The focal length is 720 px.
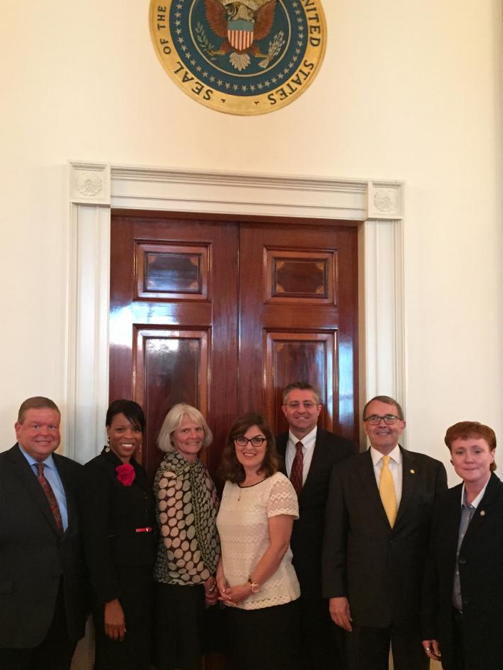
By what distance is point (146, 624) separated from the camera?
2967mm

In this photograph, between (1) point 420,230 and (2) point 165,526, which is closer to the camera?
(2) point 165,526

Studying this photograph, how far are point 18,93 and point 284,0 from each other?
1459 millimetres

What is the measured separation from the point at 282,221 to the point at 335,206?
286mm

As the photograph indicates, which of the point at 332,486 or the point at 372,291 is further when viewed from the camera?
the point at 372,291

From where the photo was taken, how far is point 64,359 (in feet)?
11.2

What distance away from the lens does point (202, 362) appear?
3.70m

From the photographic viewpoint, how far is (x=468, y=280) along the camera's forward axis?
3.85 metres

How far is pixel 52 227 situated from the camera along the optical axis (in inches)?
137

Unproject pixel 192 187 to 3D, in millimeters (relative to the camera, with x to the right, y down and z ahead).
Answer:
(-299, -743, 3654)

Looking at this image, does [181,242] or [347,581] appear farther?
[181,242]

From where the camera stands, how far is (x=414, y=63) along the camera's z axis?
393 centimetres

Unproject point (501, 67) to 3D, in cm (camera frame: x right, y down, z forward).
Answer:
(136, -145, 401)

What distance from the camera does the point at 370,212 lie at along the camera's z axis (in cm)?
377

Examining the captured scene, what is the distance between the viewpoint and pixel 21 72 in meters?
3.53

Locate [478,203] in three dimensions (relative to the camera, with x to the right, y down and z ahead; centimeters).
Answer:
(122, -70, 391)

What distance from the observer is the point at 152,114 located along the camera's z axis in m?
3.64

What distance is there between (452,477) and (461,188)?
1.54m

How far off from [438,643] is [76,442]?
71.8 inches

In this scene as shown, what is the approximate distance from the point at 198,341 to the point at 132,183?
0.86 meters

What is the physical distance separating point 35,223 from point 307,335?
4.88ft
